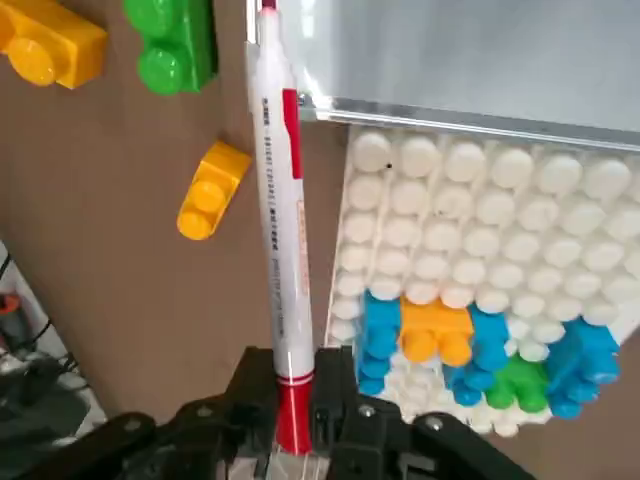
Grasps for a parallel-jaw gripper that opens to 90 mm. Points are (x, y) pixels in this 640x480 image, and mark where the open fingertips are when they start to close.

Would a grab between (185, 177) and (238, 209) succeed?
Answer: Yes

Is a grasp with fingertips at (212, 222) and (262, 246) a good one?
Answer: No

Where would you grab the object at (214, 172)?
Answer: [[182, 174], [242, 205]]

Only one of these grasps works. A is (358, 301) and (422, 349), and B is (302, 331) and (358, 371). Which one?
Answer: A

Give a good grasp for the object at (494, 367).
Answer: [[337, 354], [401, 362]]

